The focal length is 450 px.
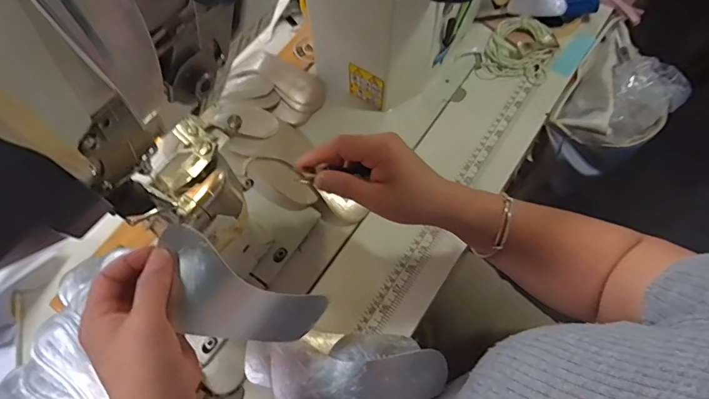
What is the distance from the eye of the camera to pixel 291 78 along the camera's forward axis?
575 mm

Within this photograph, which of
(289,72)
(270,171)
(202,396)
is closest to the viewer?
(202,396)

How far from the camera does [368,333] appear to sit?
45.0 cm

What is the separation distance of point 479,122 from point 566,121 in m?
0.10

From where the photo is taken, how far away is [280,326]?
35.6cm

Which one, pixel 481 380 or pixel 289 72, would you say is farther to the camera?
pixel 289 72

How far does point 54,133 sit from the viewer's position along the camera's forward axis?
177mm

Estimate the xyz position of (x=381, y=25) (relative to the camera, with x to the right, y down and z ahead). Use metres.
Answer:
(0.026, -0.171, 0.443)

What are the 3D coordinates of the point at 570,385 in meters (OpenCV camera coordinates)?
(0.128, 0.110, 0.266)

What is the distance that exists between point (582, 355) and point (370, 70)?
359mm

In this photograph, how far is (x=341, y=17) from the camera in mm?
472

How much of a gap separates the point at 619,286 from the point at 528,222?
3.40 inches

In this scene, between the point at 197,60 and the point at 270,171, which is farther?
the point at 270,171

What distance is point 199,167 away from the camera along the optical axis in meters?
0.33

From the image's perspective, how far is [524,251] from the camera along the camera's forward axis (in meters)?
0.40

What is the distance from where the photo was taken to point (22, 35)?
147 millimetres

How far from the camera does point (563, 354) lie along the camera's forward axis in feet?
0.94

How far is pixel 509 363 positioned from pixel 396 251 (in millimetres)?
200

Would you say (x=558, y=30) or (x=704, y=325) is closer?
(x=704, y=325)

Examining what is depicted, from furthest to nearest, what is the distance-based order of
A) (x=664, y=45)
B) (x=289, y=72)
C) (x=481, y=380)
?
(x=664, y=45) > (x=289, y=72) > (x=481, y=380)

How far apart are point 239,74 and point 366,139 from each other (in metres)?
0.29

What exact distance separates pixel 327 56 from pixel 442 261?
278 millimetres

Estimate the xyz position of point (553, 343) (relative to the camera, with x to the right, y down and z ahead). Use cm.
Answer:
(13.2, 9.6, 29.9)
